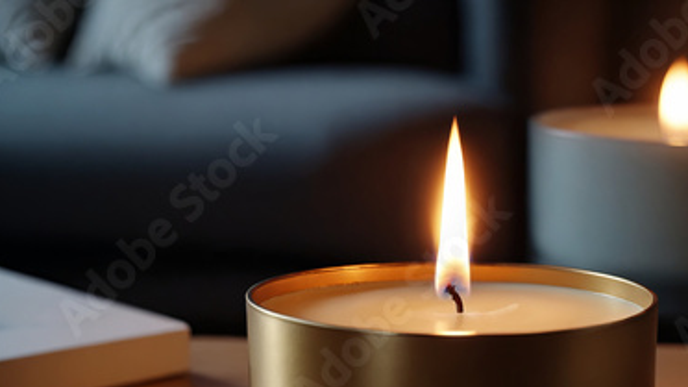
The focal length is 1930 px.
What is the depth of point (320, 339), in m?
0.363
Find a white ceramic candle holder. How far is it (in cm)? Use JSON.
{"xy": [674, 202], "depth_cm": 53.5}
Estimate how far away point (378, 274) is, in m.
0.430
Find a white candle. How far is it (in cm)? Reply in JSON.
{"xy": [442, 312], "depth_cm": 39.9}
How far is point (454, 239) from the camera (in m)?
0.401
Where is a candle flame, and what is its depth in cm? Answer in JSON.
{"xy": [454, 224], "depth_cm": 40.5}
